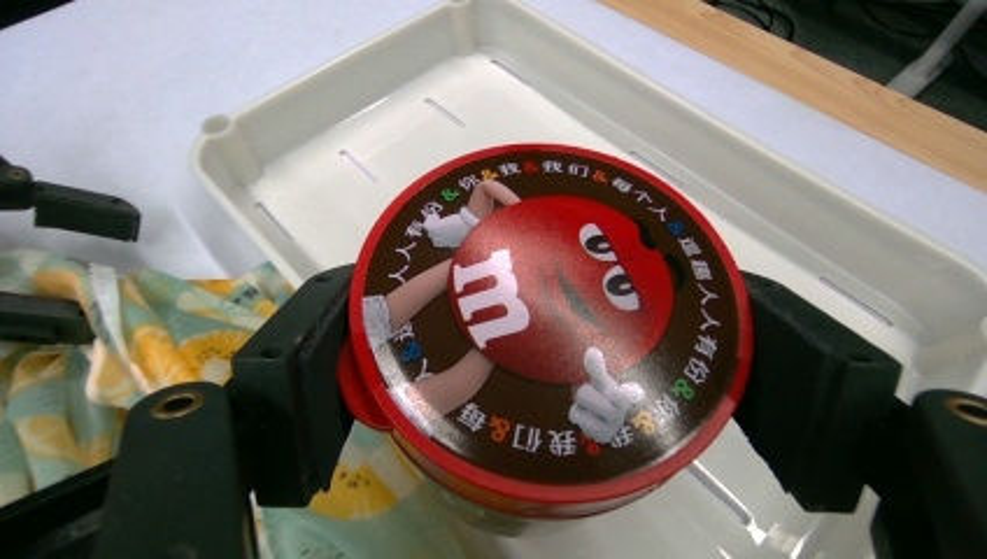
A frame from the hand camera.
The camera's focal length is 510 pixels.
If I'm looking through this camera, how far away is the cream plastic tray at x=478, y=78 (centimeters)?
Maybe 31.7 cm.

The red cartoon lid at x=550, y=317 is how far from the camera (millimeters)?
I'd say 86 mm.

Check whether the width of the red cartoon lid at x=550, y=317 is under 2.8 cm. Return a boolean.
false

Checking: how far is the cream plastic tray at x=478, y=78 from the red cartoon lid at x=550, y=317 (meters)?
Estimated: 0.268 m.

